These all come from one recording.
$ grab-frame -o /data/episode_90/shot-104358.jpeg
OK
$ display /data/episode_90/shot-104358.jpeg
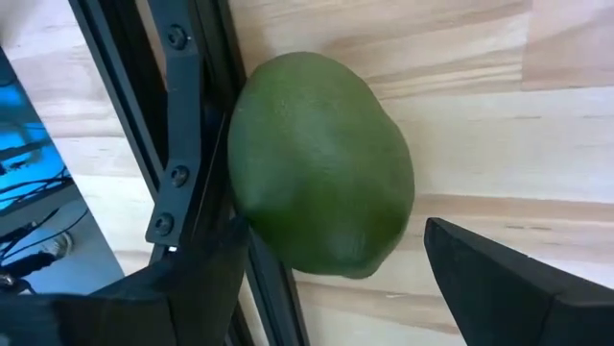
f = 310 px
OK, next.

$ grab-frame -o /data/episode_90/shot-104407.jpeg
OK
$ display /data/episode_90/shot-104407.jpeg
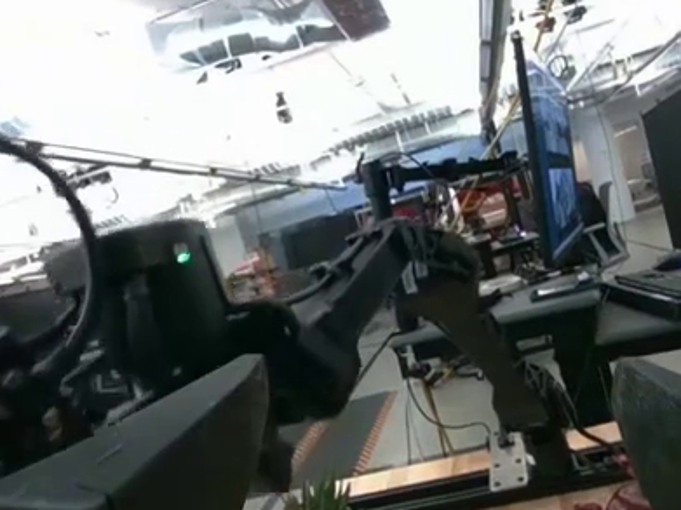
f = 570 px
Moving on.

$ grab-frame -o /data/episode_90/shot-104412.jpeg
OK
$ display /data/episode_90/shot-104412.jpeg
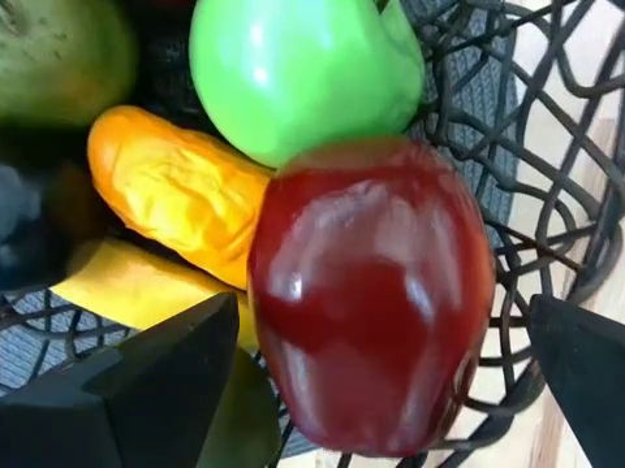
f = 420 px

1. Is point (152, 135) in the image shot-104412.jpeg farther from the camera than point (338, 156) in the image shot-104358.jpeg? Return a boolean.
true
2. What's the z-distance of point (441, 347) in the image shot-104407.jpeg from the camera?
47.1 in
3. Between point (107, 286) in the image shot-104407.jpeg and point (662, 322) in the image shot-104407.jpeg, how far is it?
41.1 in
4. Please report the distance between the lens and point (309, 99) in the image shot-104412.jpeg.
4.8 in
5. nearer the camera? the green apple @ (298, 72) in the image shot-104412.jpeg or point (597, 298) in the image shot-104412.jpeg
the green apple @ (298, 72) in the image shot-104412.jpeg
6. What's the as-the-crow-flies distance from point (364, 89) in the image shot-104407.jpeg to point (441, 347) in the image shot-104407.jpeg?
171.4 in
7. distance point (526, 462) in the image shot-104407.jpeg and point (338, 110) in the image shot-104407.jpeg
187.3 in
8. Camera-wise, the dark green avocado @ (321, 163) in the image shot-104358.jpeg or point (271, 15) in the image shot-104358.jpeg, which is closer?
the dark green avocado @ (321, 163) in the image shot-104358.jpeg
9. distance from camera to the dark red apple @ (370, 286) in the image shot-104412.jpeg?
3.9 in
